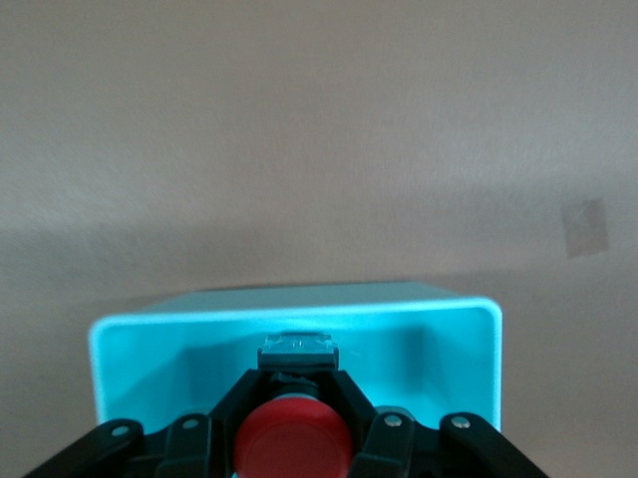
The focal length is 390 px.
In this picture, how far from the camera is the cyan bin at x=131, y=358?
Around 16.3 centimeters.
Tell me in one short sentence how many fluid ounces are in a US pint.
There are 16 US fluid ounces in a US pint.
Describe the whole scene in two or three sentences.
A bright cyan, open plastic container sits against a plain grey-beige surface. In front of it, at the bottom of the view, is a black mechanical gripper with screws and a round red part in the middle. A small, slightly darker square patch is visible on the surface to the right.
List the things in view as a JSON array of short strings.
["cyan plastic container", "black gripper", "round red part", "square patch on the surface"]
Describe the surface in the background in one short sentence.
It is a plain, smooth grey-beige surface with a faint sheen.
